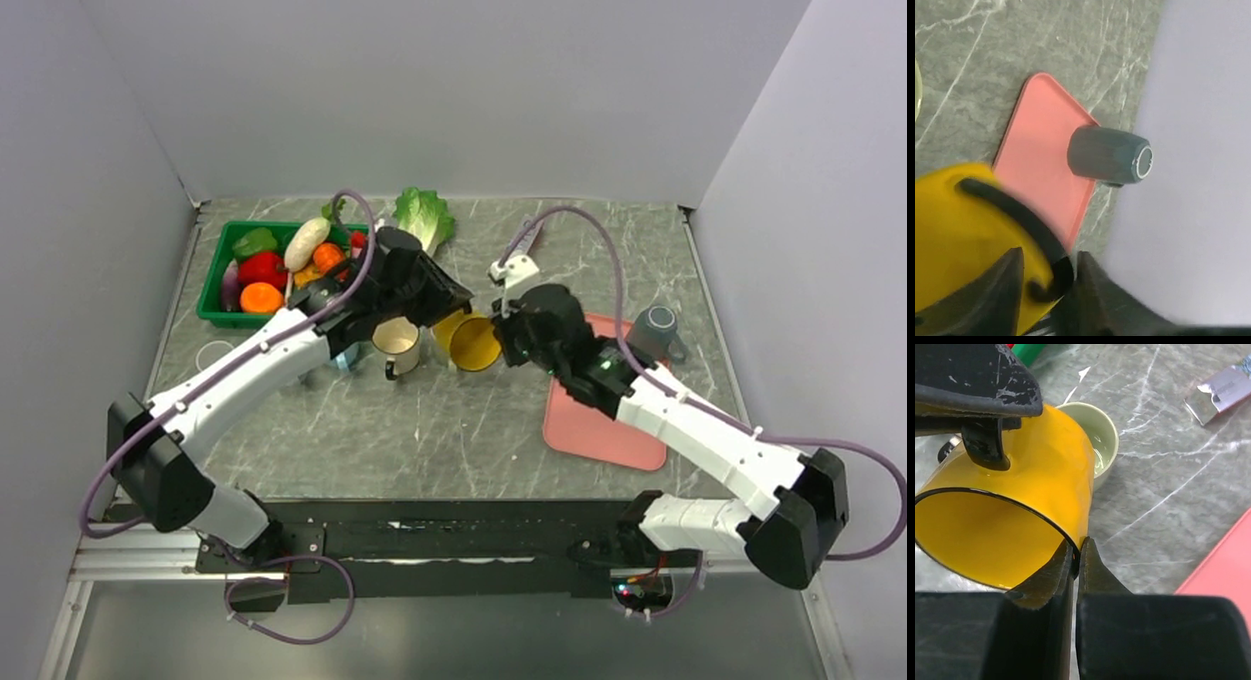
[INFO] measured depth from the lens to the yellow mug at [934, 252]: 15cm
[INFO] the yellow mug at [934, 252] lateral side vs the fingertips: left
